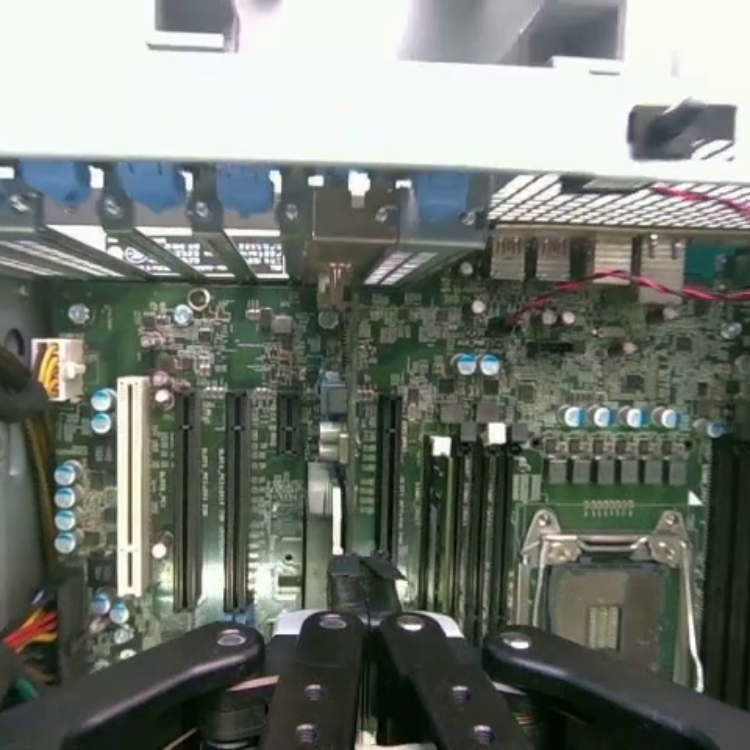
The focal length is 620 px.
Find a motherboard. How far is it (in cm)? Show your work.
Location: (466, 430)
Edges: (57, 451), (712, 469)
Span in pixels = √((712 − 57)² + (469 − 451)²) = 655 px
Actual span ≈ 27.4 cm
Distance = focal length × actual span / span in pixels = 620 × 27.4 / 655 = 25.9 cm
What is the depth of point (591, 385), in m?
0.257
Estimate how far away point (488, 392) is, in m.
0.255
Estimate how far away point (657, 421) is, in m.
0.255
